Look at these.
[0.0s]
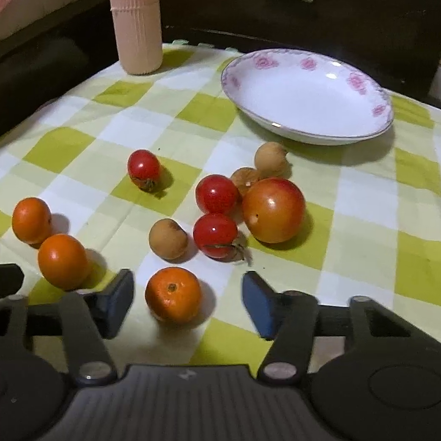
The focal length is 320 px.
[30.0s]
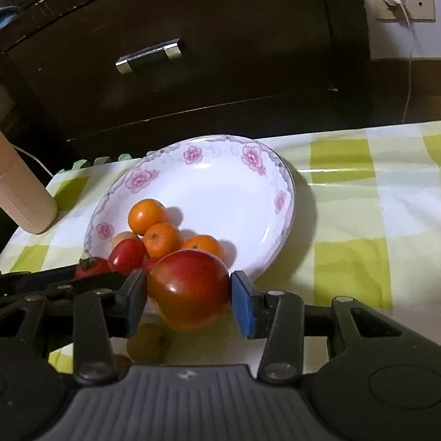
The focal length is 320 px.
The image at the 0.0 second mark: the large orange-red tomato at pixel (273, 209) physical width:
4.2 cm
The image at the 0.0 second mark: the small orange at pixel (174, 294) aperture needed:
3.2 cm
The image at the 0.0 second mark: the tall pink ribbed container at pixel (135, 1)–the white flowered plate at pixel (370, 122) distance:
29.1 cm
